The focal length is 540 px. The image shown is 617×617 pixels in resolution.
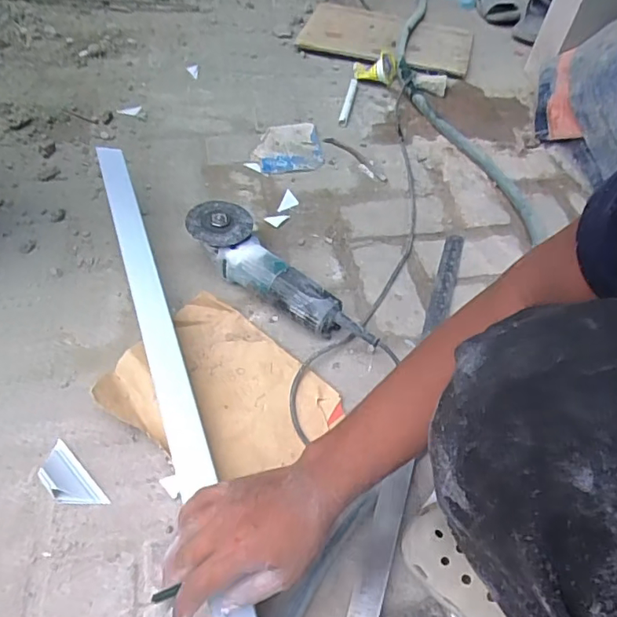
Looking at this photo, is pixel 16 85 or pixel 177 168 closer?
pixel 177 168

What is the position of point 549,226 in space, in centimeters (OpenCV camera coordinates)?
(42.0, -14.3, 94.4)

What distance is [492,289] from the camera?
43.9 centimetres

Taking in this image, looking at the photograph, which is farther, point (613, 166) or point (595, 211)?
point (613, 166)

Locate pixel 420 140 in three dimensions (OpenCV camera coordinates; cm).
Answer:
(22.1, -33.2, 107.1)

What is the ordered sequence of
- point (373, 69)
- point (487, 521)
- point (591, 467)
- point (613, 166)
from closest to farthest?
point (591, 467) < point (487, 521) < point (613, 166) < point (373, 69)

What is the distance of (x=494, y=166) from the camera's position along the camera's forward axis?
1.047 m

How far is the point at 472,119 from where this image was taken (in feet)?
3.670

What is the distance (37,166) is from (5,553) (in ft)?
2.192

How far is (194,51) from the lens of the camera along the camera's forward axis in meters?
1.264

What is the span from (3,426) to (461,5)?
58.66 inches

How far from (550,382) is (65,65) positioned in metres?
1.294

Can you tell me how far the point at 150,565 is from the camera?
1.894ft

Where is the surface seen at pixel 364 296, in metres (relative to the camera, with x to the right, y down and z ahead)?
(0.085, -0.019, 0.826)

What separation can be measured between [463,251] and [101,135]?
70.8 cm

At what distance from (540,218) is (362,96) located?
18.58 inches

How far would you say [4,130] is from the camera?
103.2cm

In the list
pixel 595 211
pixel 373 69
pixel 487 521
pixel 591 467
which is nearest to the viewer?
pixel 591 467

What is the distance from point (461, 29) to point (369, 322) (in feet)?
3.333

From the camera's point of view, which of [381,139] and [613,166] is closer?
[613,166]

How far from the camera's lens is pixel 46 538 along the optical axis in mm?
591

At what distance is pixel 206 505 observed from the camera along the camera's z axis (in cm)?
48.0

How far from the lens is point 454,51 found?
4.318 feet
